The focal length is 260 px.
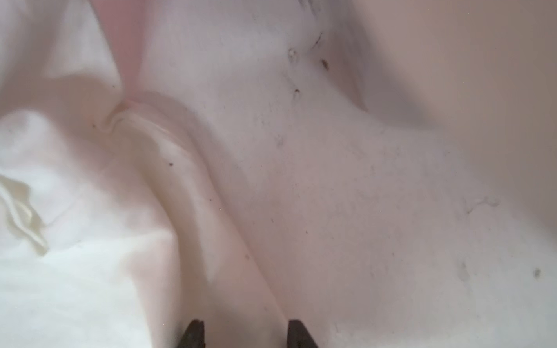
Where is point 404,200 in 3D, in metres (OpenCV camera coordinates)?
(0.051, 0.010, 0.116)

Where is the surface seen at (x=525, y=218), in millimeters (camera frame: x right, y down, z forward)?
(93, 16, 115)

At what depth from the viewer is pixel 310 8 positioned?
0.408 ft

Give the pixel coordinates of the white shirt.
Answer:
[191,202]

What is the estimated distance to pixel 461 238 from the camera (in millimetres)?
115

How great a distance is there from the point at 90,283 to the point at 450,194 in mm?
160

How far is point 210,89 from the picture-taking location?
120 mm

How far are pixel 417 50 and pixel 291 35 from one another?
0.175ft

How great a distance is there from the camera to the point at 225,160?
117 millimetres

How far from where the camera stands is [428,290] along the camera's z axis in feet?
0.37

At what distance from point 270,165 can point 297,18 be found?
6.4 cm

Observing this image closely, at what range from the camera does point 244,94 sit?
12.0cm

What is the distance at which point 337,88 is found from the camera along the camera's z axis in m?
0.12

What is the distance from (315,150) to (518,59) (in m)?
0.09

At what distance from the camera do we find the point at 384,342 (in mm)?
111
